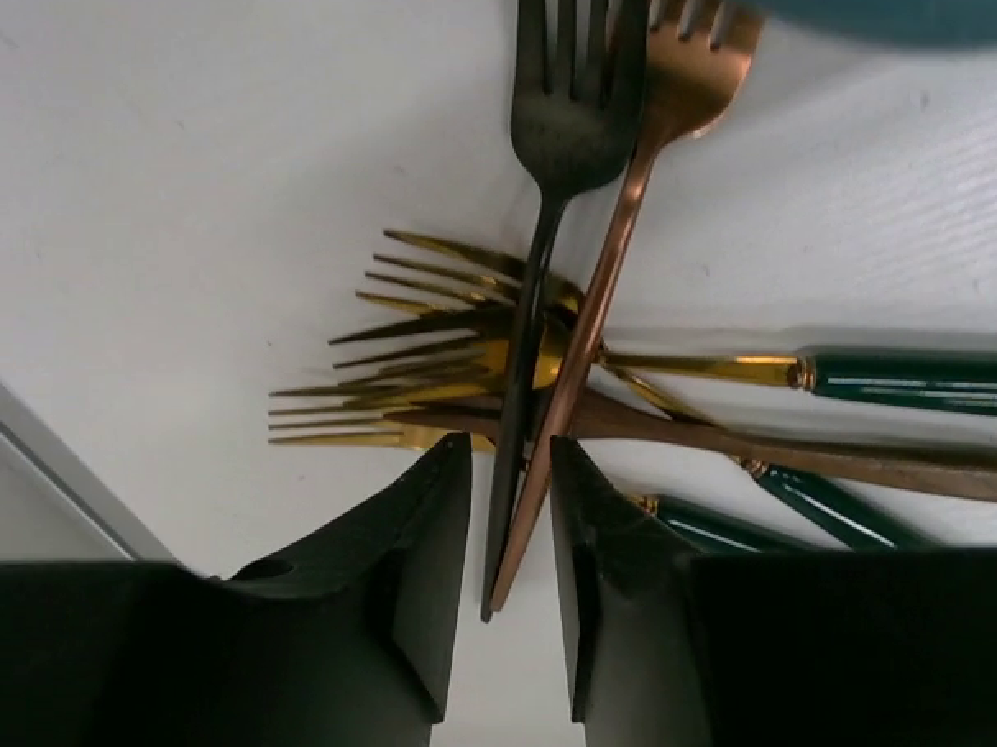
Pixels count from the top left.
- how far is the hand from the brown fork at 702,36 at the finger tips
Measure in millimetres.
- Straight-line range from the fingertips to the brown fork at 702,36: 93 mm.
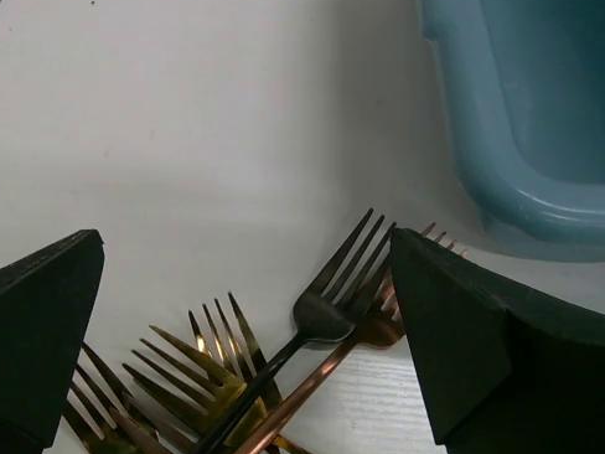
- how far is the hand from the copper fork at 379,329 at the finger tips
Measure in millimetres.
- Straight-line range from the fingertips to the copper fork at 379,329: 89 mm.
